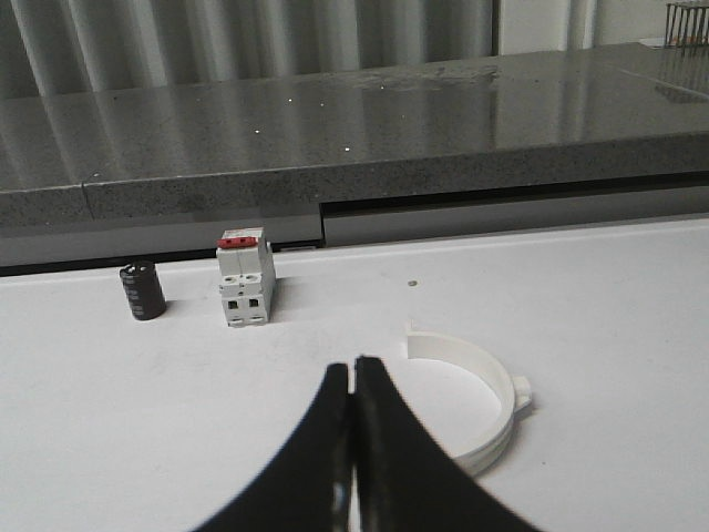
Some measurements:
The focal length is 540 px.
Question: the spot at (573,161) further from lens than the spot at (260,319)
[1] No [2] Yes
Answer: [2]

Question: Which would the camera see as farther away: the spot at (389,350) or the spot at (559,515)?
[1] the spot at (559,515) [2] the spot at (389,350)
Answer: [2]

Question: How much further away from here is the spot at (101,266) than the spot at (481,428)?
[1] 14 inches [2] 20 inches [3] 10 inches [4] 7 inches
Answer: [3]

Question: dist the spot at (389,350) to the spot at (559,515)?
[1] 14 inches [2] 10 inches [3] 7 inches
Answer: [3]

